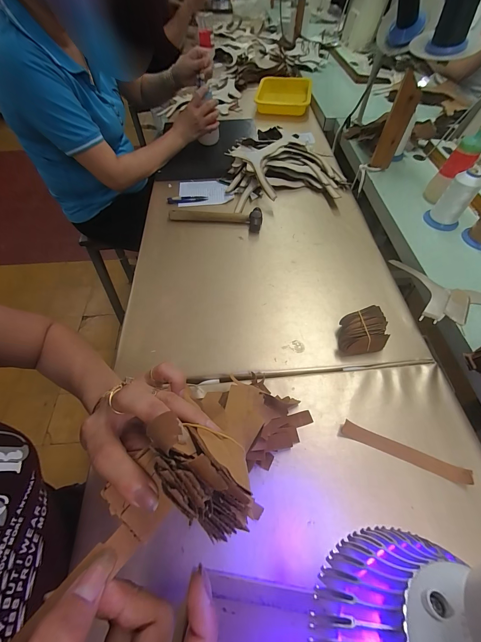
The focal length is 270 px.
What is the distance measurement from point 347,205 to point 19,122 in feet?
2.53

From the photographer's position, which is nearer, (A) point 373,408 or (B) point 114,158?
(A) point 373,408

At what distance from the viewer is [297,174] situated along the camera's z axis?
0.67m

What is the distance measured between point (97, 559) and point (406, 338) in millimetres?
484

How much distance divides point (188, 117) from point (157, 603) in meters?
0.85

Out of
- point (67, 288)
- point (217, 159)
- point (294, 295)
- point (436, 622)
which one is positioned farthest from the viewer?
point (67, 288)

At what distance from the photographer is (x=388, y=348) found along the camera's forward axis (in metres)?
0.44

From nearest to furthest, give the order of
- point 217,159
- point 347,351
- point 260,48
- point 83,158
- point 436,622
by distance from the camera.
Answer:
point 436,622 < point 347,351 < point 83,158 < point 217,159 < point 260,48

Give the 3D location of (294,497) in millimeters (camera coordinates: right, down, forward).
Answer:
(68, 220, 331)

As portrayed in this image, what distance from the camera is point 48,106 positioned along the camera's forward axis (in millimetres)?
530

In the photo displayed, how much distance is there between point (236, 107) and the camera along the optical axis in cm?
88.5

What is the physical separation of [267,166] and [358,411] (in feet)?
1.95

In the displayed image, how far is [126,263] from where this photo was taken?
4.407ft

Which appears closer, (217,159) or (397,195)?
(397,195)

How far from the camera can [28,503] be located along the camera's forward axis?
8.94 inches

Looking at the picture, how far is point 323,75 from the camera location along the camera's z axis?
3.207 feet

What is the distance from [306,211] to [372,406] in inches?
18.30

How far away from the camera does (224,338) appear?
46.5 cm

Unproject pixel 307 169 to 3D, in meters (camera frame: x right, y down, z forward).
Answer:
(0.174, -0.388, 0.674)

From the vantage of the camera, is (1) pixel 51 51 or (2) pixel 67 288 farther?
(2) pixel 67 288

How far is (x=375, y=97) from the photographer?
2.934 ft

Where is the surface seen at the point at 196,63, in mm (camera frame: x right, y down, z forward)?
(-100, -603, 618)
